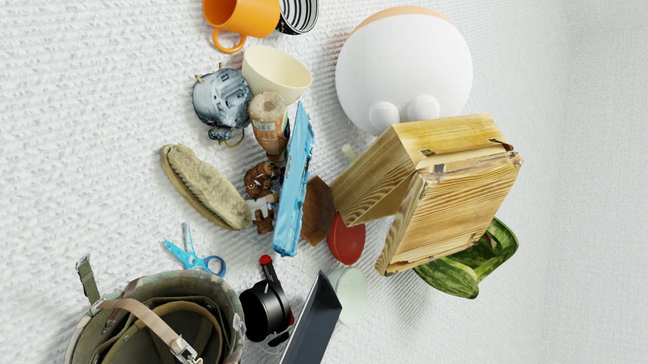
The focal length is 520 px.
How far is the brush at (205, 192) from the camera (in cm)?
77.1
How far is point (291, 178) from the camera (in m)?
0.834
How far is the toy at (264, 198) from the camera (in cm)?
85.3
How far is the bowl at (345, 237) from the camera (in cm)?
106.9
